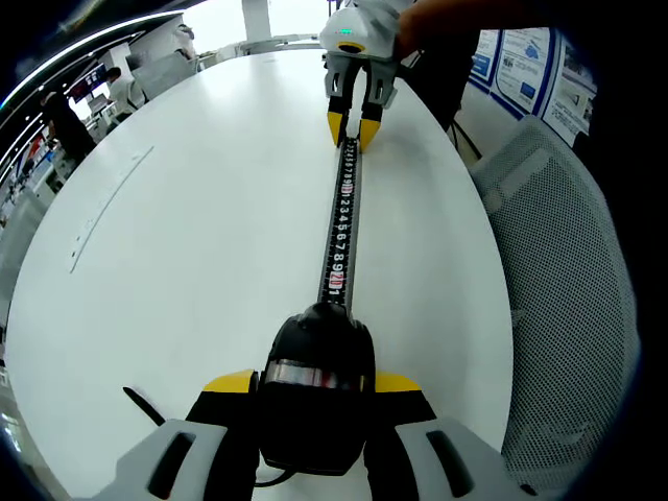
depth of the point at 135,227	210 millimetres
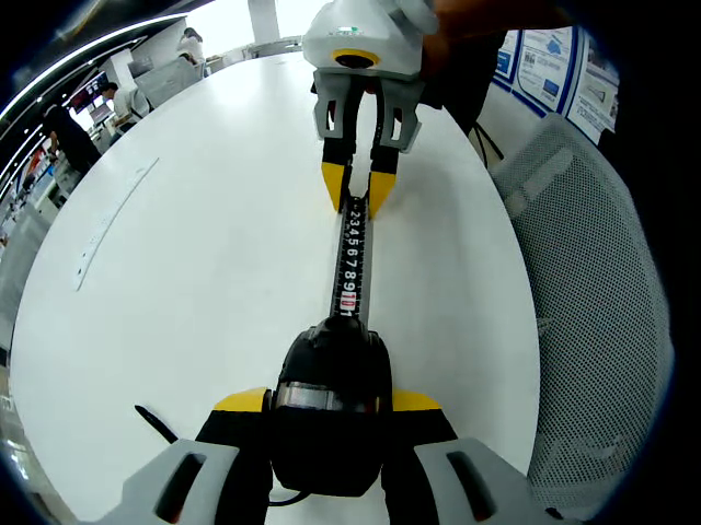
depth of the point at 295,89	435 millimetres
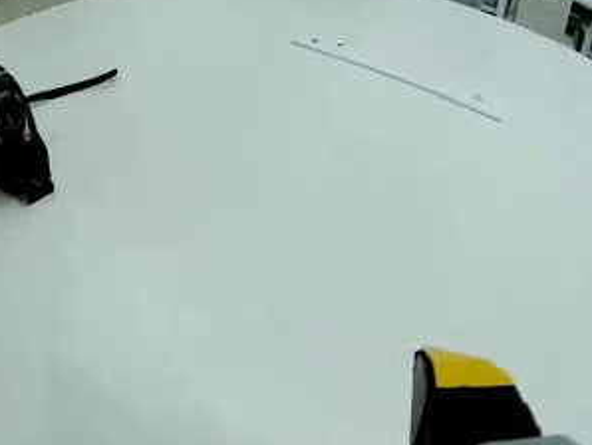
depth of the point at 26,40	579 millimetres
